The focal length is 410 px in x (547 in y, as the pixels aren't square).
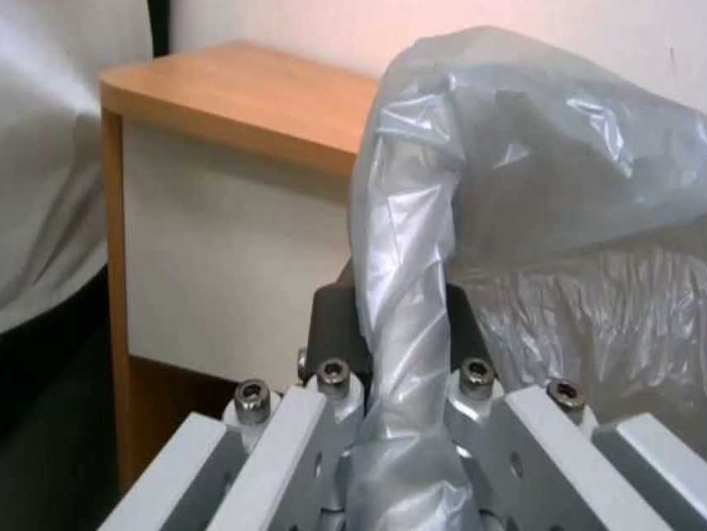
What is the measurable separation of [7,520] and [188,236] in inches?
12.58

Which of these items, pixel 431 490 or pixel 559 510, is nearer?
pixel 559 510

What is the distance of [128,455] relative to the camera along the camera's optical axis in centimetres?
36.6

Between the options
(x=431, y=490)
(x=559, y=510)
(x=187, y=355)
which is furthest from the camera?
(x=187, y=355)

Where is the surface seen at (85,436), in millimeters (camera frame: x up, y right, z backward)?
(-159, -334, -498)

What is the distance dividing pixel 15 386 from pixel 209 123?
0.267 m

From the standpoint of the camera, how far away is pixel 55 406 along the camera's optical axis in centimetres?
42.3

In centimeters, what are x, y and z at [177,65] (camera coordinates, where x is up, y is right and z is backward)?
(12.6, -14.8, -34.0)

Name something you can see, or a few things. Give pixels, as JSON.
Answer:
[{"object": "bag", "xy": [406, 303]}]

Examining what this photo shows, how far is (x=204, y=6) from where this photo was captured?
542mm

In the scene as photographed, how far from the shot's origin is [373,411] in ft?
0.327

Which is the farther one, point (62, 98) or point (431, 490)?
point (62, 98)

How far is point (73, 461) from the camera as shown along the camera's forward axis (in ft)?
1.592

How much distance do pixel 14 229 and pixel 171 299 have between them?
11.1 centimetres

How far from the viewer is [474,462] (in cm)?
9.7

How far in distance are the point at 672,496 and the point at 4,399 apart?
1.451ft

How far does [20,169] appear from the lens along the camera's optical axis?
0.281m

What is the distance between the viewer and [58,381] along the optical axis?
0.416 m
